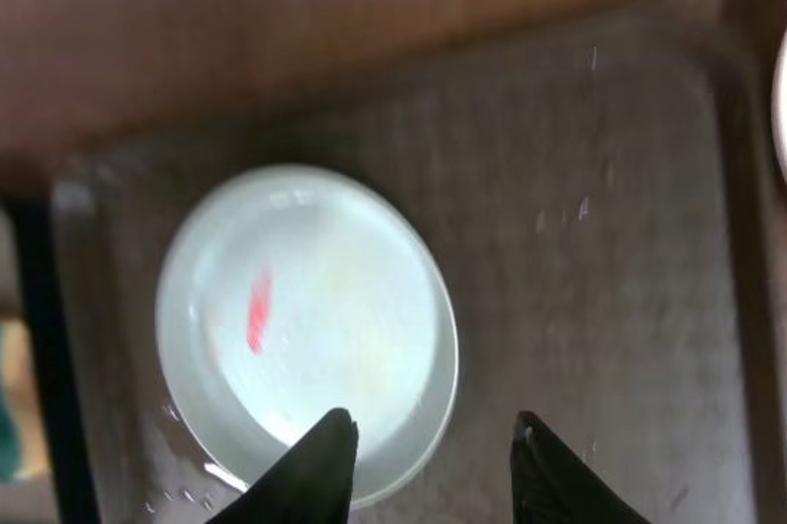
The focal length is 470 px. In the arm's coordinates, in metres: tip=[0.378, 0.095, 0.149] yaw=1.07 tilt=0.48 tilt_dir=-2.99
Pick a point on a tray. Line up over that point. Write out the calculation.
Tray: pixel (560, 146)
Where the gripper would land: (520, 313)
Error right in the picture ≈ 0.018 m
Error up in the picture ≈ 0.084 m
Picture right, in the arm's axes = (cos(yaw), sin(yaw)) = (cos(1.07), sin(1.07)) = (0.480, 0.877)
Picture up, in the arm's axes = (-sin(yaw), cos(yaw)) = (-0.877, 0.480)
Move = error right × picture right + error up × picture up = 0.018 × (0.480, 0.877) + 0.084 × (-0.877, 0.480) = (-0.065, 0.056) m
Goal = tip + move = (0.378, 0.095) + (-0.065, 0.056) = (0.313, 0.151) m
Distance to move = √((-0.065)² + 0.056²) = 0.086 m
Lined up already (within 0.02 m)? 0.086 ≥ 0.02, so no
